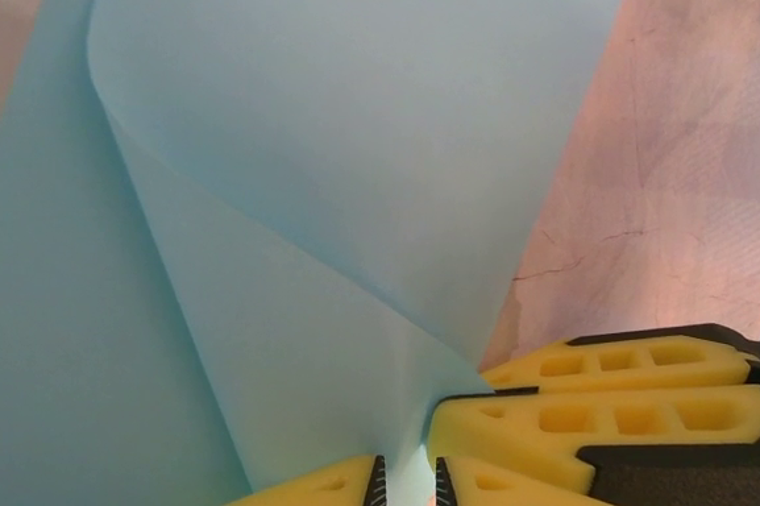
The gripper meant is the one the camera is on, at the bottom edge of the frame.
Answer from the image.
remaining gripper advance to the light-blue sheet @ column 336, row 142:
0.016 meters
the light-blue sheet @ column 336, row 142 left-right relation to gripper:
Left
